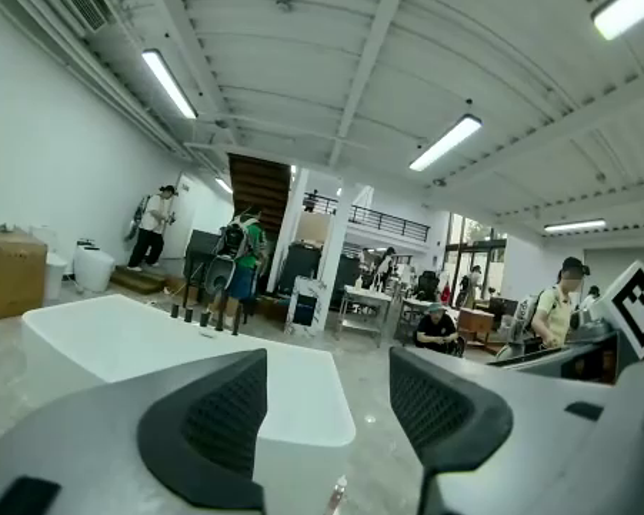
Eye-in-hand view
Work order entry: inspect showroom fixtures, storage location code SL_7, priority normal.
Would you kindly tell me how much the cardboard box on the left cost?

I can't tell its price from the photo.

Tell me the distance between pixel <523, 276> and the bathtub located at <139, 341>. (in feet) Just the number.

24.0

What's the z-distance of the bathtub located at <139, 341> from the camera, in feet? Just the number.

2.6

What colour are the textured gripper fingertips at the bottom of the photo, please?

The gripper fingertips are black.

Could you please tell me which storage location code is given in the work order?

SL_7

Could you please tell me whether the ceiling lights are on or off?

The ceiling lights are on.

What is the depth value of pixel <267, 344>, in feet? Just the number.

4.0

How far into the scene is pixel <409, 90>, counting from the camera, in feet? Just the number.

5.6

